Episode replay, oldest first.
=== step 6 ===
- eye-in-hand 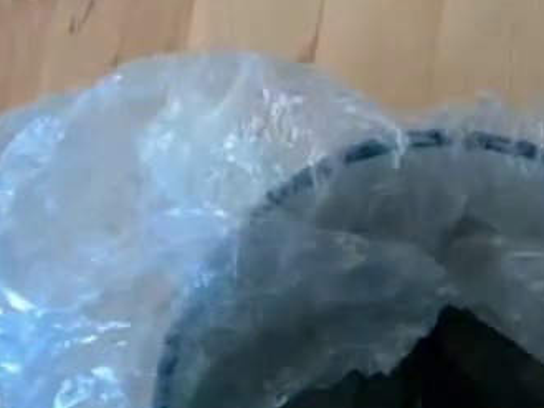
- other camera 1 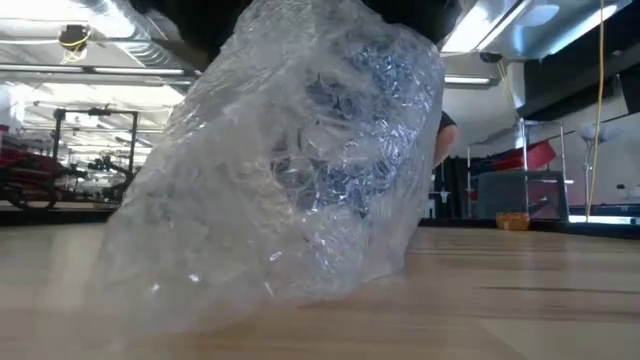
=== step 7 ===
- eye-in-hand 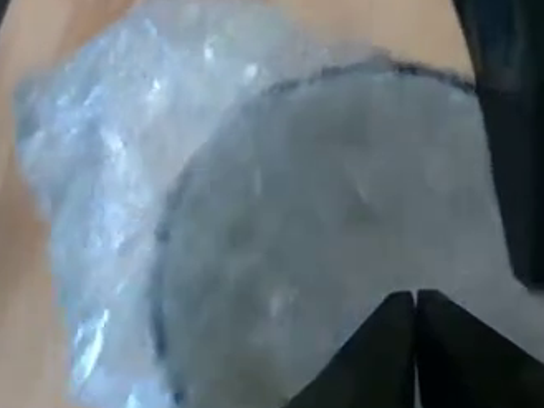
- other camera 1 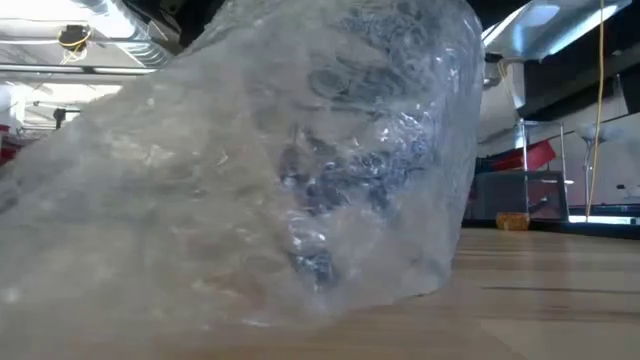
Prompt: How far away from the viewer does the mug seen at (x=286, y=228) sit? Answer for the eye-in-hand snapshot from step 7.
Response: From the look of it, the mug seen at (x=286, y=228) is 0.11 m from the camera.

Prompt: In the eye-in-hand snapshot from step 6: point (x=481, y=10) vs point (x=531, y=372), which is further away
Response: Between point (x=481, y=10) and point (x=531, y=372), the greater distance from the camera belongs to point (x=481, y=10).

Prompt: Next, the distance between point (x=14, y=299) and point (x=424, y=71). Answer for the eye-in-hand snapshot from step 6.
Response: Measured point to point, point (x=14, y=299) and point (x=424, y=71) are 0.14 m apart.

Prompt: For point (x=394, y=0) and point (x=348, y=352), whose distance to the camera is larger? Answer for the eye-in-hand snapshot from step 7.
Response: In terms of distance to the camera, between point (x=394, y=0) and point (x=348, y=352) the larger belongs to point (x=394, y=0).

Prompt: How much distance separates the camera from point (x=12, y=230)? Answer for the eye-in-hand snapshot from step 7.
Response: Point (x=12, y=230) has a depth from the camera of 0.20 m.

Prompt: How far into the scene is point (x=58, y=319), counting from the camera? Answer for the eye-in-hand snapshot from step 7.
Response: The camera sees point (x=58, y=319) at a depth of 0.19 m.

